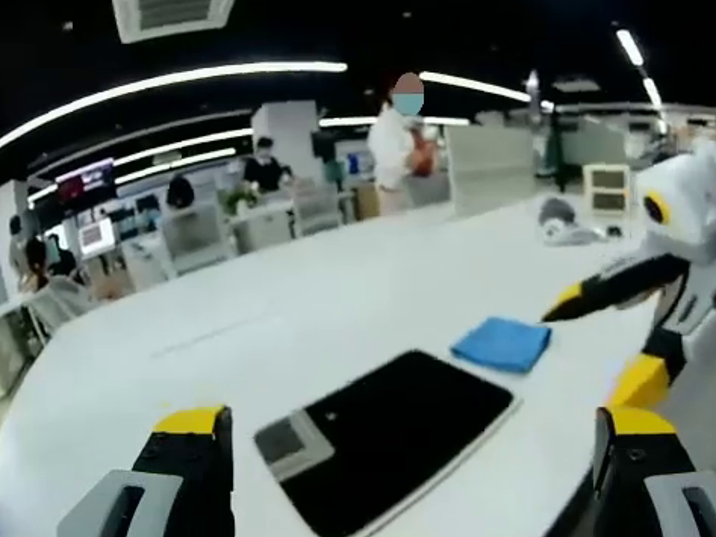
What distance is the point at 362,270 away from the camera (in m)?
0.764

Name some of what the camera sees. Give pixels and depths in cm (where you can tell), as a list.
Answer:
- cleaning cloth (501, 344): 35.7 cm
- white table (208, 353): 48.5 cm
- mirror (397, 436)

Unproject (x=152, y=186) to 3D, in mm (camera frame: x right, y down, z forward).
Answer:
(-4217, -1596, 5368)

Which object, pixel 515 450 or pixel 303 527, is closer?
pixel 303 527

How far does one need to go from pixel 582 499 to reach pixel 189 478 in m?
0.254

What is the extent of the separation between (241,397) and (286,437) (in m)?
0.112

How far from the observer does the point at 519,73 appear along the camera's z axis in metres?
4.313

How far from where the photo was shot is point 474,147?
114.3 centimetres

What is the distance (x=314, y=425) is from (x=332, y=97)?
6.652 metres

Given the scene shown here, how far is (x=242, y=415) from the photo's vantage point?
330mm

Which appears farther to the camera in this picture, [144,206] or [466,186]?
[144,206]

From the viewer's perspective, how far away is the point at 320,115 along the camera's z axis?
6.063m

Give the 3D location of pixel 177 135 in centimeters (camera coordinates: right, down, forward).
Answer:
(-375.3, -262.8, 538.1)

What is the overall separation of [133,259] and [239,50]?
270.0 centimetres

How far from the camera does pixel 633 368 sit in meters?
0.127

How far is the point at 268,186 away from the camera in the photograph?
13.313 feet

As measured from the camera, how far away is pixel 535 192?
1.446 metres

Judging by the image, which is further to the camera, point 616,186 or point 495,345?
point 616,186
